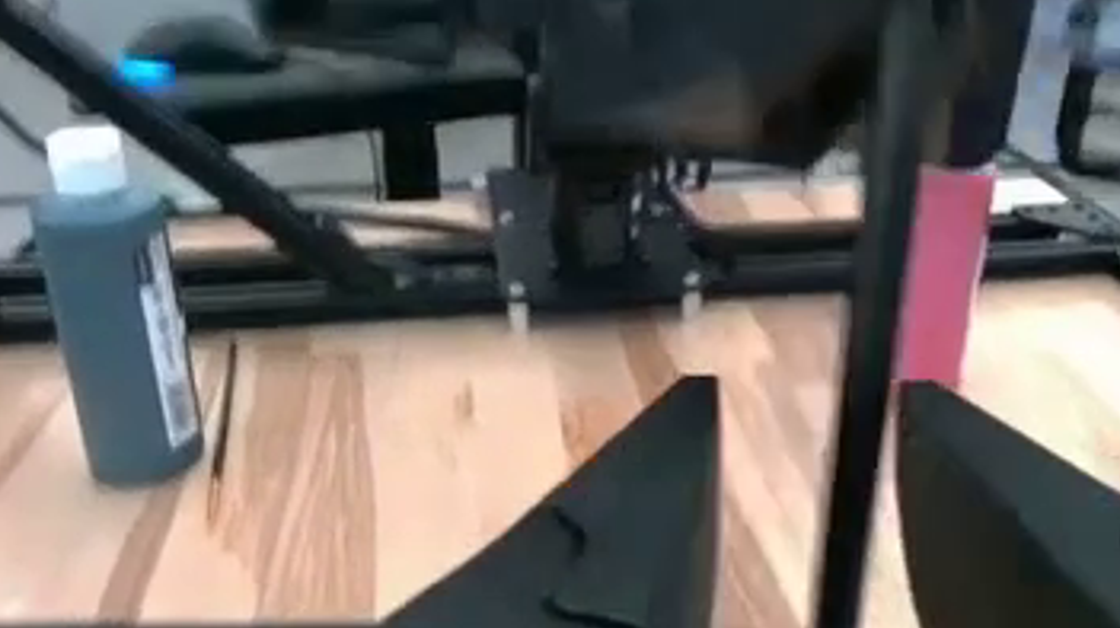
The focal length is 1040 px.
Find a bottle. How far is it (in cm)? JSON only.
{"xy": [97, 218], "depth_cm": 42.5}
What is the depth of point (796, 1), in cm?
12.7
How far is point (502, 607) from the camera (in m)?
0.06
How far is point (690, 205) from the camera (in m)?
0.80
